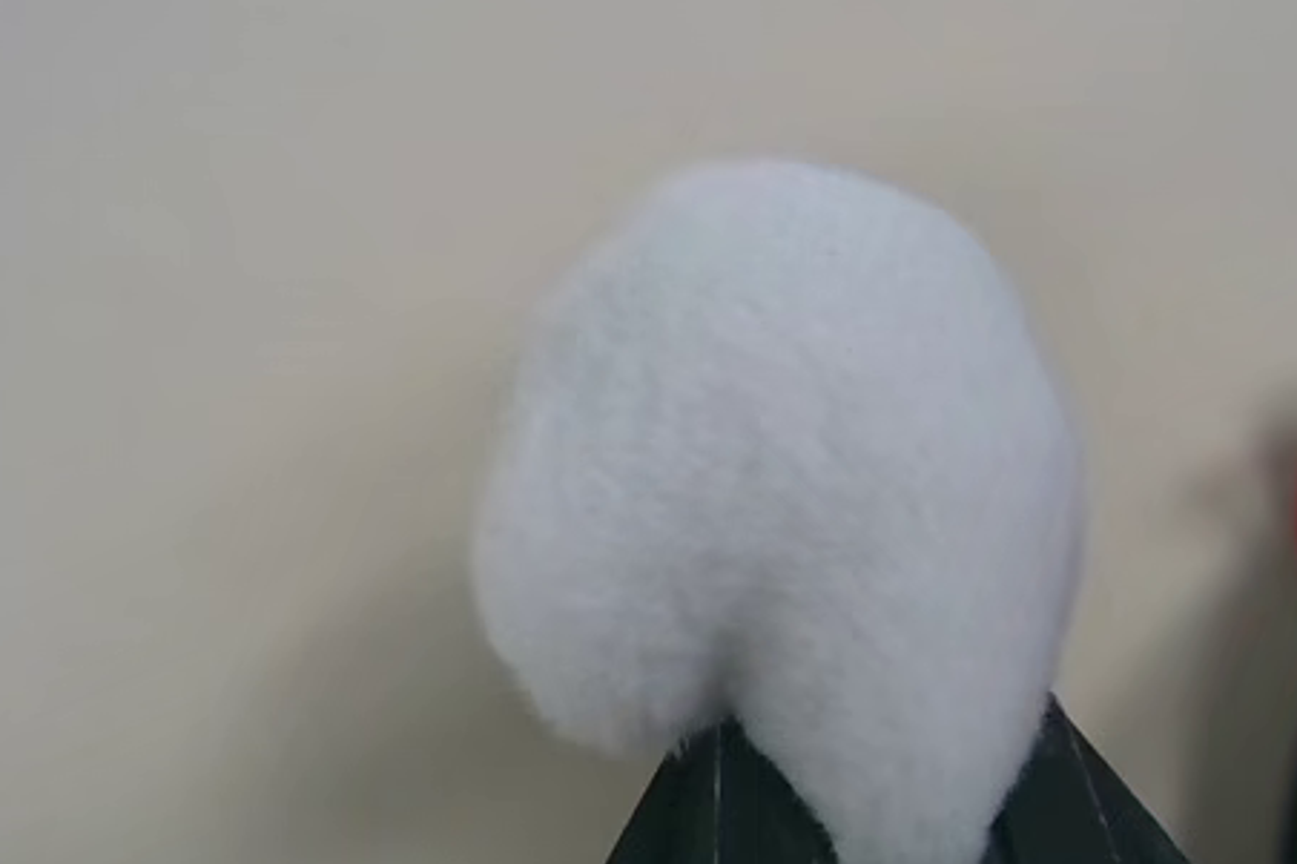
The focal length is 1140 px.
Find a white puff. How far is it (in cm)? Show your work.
Location: (781, 503)
Edges: (480, 523), (1049, 682)
Apparent size = sqrt((1049 - 480)^2 + (682 - 523)^2) = 591 px
True size ≈ 3.9 cm
Depth = focal length * true size / apparent size = 1140 * 3.9 / 591 = 7.5 cm
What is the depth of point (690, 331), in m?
0.071
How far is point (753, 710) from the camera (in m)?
0.072
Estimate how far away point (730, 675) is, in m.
0.073
